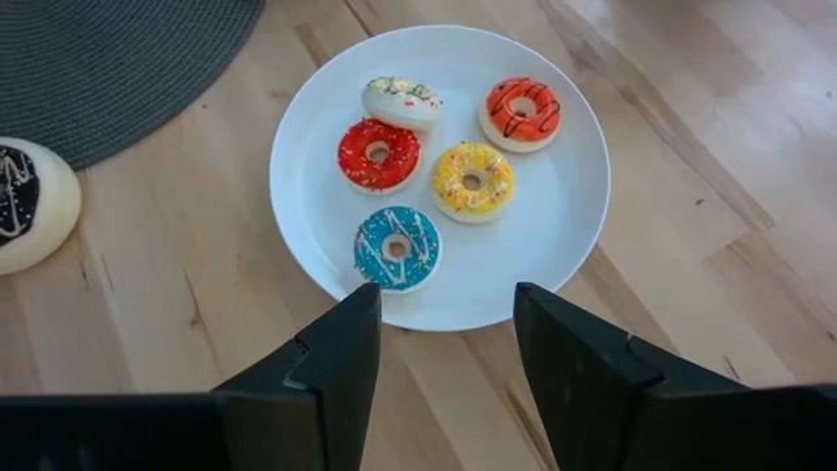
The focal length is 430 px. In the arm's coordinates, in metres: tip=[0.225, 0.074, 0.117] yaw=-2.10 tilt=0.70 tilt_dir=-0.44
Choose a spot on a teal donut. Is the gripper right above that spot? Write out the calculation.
Teal donut: pixel (396, 224)
Going straight down, the gripper lands at: (455, 348)
Offset right in the picture ~ -0.030 m
Offset up in the picture ~ 0.066 m
Picture right, in the arm's axes = (cos(yaw), sin(yaw)) = (cos(-2.10), sin(-2.10)) = (-0.505, -0.863)
Picture up, in the arm's axes = (-sin(yaw), cos(yaw)) = (0.863, -0.505)
Move = offset right * picture right + offset up * picture up = -0.030 * (-0.505, -0.863) + 0.066 * (0.863, -0.505) = (0.072, -0.007) m
Target = tip + move = (0.225, 0.074) + (0.072, -0.007) = (0.297, 0.067) m
Distance to move = sqrt(0.072**2 + (-0.007)**2) = 0.072 m
Lined up (within 0.02 m)? 0.072 >= 0.02, so no
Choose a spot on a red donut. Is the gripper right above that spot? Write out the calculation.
Red donut: pixel (379, 175)
Going straight down, the gripper lands at: (455, 348)
Offset right in the picture ~ -0.040 m
Offset up in the picture ~ 0.095 m
Picture right, in the arm's axes = (cos(yaw), sin(yaw)) = (cos(-2.10), sin(-2.10)) = (-0.505, -0.863)
Picture up, in the arm's axes = (-sin(yaw), cos(yaw)) = (0.863, -0.505)
Move = offset right * picture right + offset up * picture up = -0.040 * (-0.505, -0.863) + 0.095 * (0.863, -0.505) = (0.102, -0.013) m
Target = tip + move = (0.225, 0.074) + (0.102, -0.013) = (0.327, 0.061) m
Distance to move = sqrt(0.102**2 + (-0.013)**2) = 0.103 m
Lined up (within 0.02 m)? 0.103 >= 0.02, so no
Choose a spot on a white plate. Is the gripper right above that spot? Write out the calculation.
White plate: pixel (527, 247)
Going straight down, the gripper lands at: (455, 348)
Offset right in the picture ~ 0.043 m
Offset up in the picture ~ 0.057 m
Picture right, in the arm's axes = (cos(yaw), sin(yaw)) = (cos(-2.10), sin(-2.10)) = (-0.505, -0.863)
Picture up, in the arm's axes = (-sin(yaw), cos(yaw)) = (0.863, -0.505)
Move = offset right * picture right + offset up * picture up = 0.043 * (-0.505, -0.863) + 0.057 * (0.863, -0.505) = (0.027, -0.066) m
Target = tip + move = (0.225, 0.074) + (0.027, -0.066) = (0.252, 0.008) m
Distance to move = sqrt(0.027**2 + (-0.066)**2) = 0.071 m
Lined up (within 0.02 m)? 0.071 >= 0.02, so no
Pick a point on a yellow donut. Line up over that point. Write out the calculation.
Yellow donut: pixel (472, 162)
Going straight down, the gripper lands at: (455, 348)
Offset right in the picture ~ 0.013 m
Offset up in the picture ~ 0.103 m
Picture right, in the arm's axes = (cos(yaw), sin(yaw)) = (cos(-2.10), sin(-2.10)) = (-0.505, -0.863)
Picture up, in the arm's axes = (-sin(yaw), cos(yaw)) = (0.863, -0.505)
Move = offset right * picture right + offset up * picture up = 0.013 * (-0.505, -0.863) + 0.103 * (0.863, -0.505) = (0.082, -0.063) m
Target = tip + move = (0.225, 0.074) + (0.082, -0.063) = (0.307, 0.011) m
Distance to move = sqrt(0.082**2 + (-0.063)**2) = 0.103 m
Lined up before the move (within 0.02 m)? 0.103 >= 0.02, so no
